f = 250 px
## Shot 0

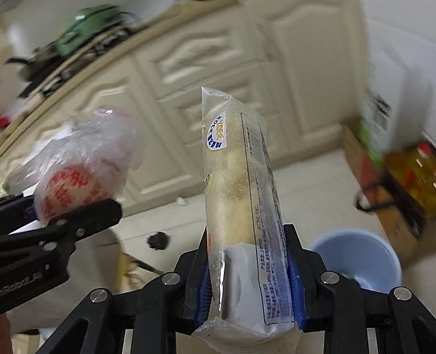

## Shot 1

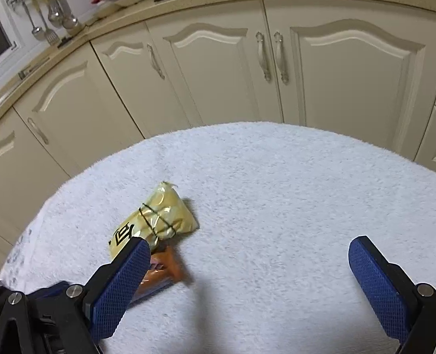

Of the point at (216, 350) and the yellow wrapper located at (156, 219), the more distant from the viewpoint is the yellow wrapper located at (156, 219).
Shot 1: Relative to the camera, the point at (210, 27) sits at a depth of 527 millimeters.
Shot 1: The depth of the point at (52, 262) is 184 millimeters.
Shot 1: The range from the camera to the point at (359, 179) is 146 millimeters.
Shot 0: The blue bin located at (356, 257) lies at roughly 554 millimeters from the camera.
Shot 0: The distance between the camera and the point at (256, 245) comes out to 87 millimeters.
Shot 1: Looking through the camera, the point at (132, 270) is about 97 millimeters away.
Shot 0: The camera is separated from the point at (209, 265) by 87 millimeters.
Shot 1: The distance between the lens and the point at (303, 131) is 191 millimeters.
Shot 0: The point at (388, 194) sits 508 millimeters from the camera.
